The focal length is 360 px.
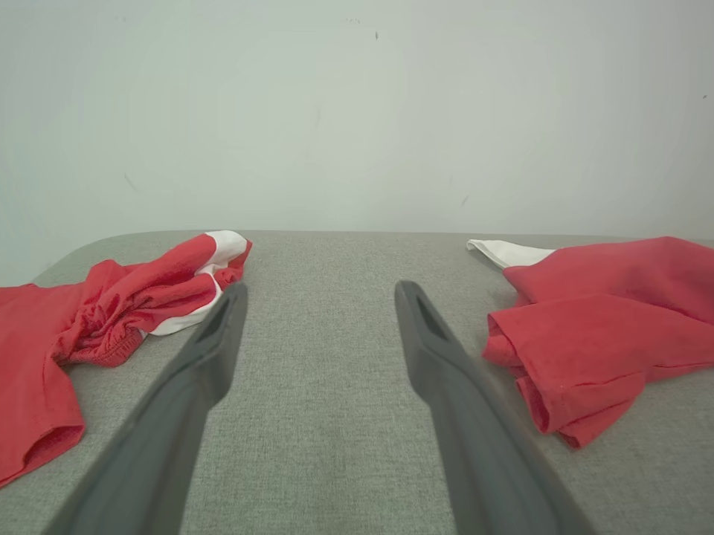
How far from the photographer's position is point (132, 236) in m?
0.487

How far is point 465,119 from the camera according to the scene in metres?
0.617

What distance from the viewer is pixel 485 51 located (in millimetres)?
577

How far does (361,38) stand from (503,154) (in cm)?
30.4

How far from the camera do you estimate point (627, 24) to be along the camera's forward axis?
0.588 metres

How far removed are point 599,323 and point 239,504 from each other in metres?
0.257

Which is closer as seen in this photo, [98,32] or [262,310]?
[262,310]

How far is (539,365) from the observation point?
8.98 inches

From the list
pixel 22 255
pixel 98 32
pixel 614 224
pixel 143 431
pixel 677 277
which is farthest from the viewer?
pixel 614 224

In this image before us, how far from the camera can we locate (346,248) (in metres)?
0.429

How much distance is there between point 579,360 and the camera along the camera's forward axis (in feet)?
0.789

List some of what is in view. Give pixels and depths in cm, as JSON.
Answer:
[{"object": "garment", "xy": [621, 311], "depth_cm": 26.5}]

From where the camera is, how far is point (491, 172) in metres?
0.664

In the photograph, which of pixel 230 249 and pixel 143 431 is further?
pixel 230 249

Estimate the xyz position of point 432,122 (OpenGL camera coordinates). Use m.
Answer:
(0.121, 0.238, -0.612)

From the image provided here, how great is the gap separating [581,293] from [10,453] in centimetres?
38.3

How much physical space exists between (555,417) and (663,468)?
77mm

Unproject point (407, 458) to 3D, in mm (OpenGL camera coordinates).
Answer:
(29, -111, -206)
